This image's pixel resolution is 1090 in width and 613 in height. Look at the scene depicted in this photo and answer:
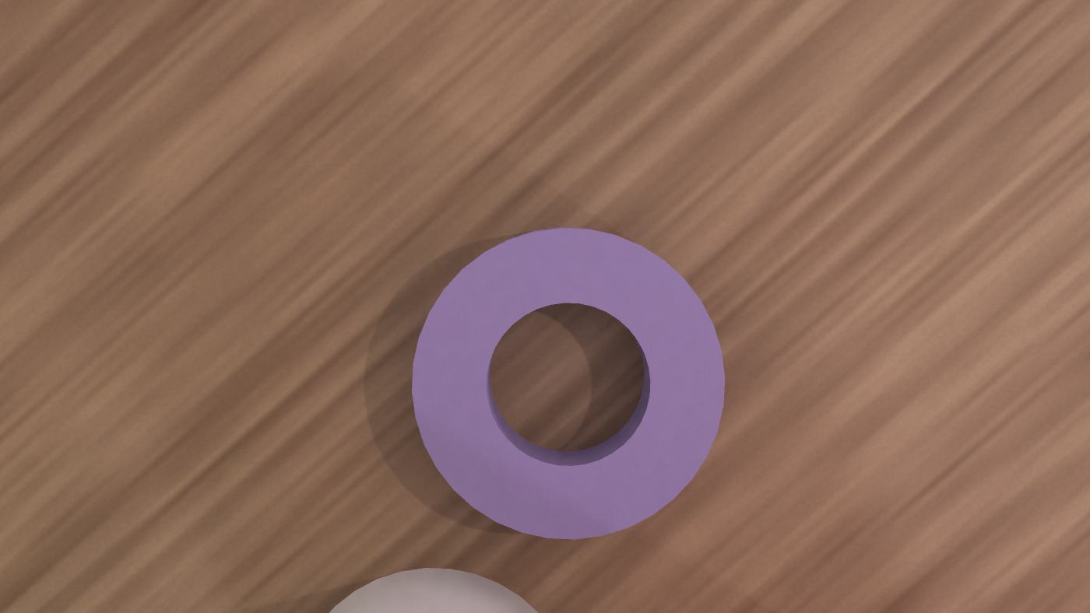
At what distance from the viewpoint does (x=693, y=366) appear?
309 millimetres

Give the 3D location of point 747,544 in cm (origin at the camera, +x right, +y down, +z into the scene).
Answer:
(4.2, 5.0, 33.0)

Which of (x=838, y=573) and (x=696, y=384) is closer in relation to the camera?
(x=696, y=384)

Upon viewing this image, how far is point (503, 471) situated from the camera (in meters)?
0.310

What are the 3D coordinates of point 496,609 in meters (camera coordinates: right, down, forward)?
(-0.009, 0.059, 0.309)

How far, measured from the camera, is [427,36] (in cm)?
32.4

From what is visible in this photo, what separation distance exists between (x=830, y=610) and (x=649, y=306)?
0.256 feet

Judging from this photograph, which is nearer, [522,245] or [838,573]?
[522,245]

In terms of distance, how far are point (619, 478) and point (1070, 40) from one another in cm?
12.9

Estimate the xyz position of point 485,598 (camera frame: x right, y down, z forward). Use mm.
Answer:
(-12, 58, 314)

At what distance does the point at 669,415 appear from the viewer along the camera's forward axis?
0.309 meters

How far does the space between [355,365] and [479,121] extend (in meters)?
0.056

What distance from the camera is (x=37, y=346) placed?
327mm

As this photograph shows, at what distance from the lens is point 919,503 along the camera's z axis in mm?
330

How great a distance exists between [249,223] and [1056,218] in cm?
16.6

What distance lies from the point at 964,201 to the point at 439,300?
110 millimetres

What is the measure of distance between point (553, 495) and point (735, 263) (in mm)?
62

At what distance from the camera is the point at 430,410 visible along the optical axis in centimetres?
30.9

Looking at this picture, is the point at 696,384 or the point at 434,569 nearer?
the point at 696,384

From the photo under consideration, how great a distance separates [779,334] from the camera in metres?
0.327

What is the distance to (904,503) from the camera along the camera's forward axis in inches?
12.97
